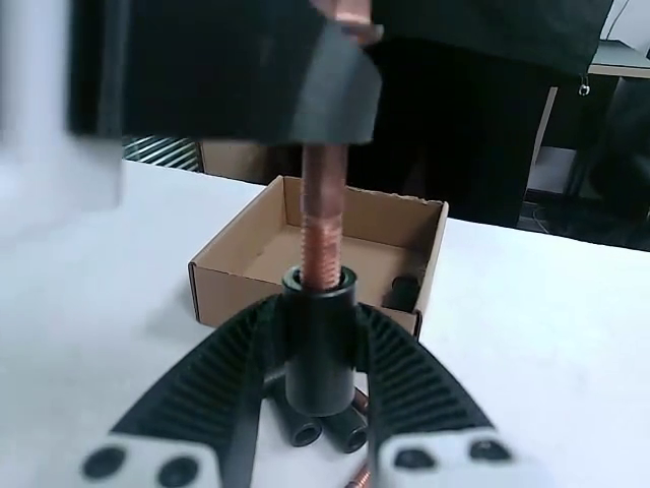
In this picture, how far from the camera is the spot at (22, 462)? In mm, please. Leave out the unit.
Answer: 223
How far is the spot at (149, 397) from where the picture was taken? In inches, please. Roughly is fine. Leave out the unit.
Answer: 4
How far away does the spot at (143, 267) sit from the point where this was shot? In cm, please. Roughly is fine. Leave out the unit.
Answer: 36
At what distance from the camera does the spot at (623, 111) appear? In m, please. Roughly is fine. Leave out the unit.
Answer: 1.56
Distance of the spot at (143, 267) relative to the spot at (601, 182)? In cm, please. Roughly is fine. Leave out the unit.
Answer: 177
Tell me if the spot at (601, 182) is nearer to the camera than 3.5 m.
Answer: yes
